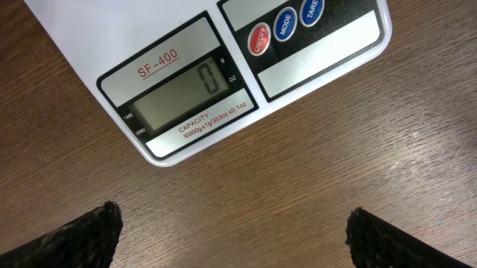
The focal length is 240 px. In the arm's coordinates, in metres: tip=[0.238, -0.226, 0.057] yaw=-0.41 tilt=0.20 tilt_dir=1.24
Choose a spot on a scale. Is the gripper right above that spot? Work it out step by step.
Scale: pixel (189, 66)
Going straight down, the gripper lands at: (239, 159)
Error right in the image ≈ -0.026 m
Error up in the image ≈ 0.059 m
Image right, in the arm's axes = (cos(yaw), sin(yaw)) = (cos(-0.41), sin(-0.41)) = (0.917, -0.399)
Image up, in the arm's axes = (-sin(yaw), cos(yaw)) = (0.399, 0.917)
Move = error right × image right + error up × image up = -0.026 × (0.917, -0.399) + 0.059 × (0.399, 0.917) = (0.000, 0.064) m
New position = tip + move = (0.238, -0.226) + (0.000, 0.064) = (0.238, -0.162) m
Distance to move = √(0.000² + 0.064²) = 0.064 m
Lined up (within 0.02 m)? 0.064 ≥ 0.02, so no
